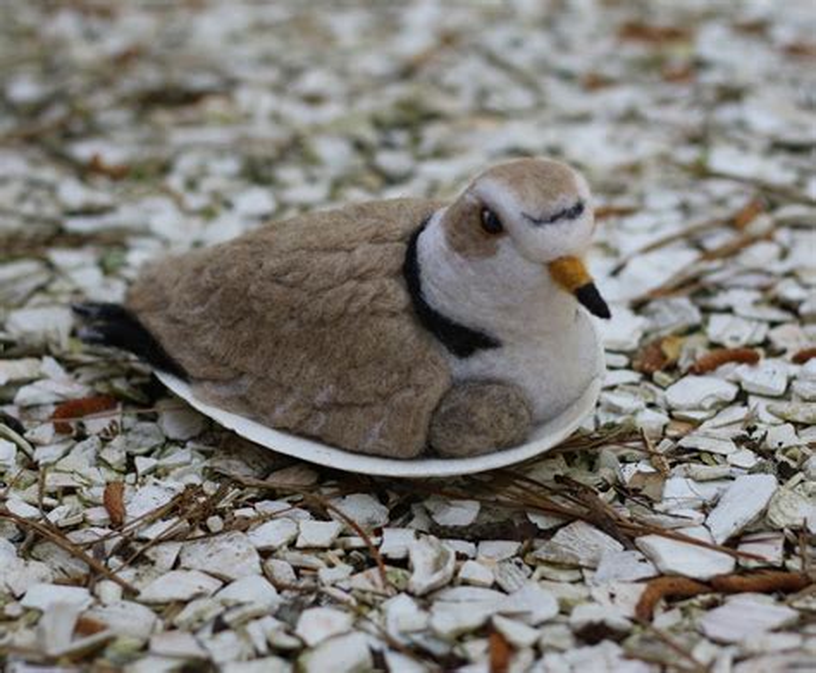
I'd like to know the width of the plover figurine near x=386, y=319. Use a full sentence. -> A gripper closing on the plover figurine near x=386, y=319 needs an opening of about 6.8 centimetres.
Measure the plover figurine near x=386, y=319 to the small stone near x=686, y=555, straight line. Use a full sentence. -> Measured in 3D, the distance from the plover figurine near x=386, y=319 to the small stone near x=686, y=555 is 9.9 centimetres.
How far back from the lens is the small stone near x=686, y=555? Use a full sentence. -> The small stone near x=686, y=555 is at a depth of 45.3 centimetres.
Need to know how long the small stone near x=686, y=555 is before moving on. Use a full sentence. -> Lengthwise, the small stone near x=686, y=555 comes in at around 2.6 centimetres.
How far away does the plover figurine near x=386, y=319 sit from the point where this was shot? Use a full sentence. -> Along the camera's viewing axis, the plover figurine near x=386, y=319 is 47.0 centimetres out.
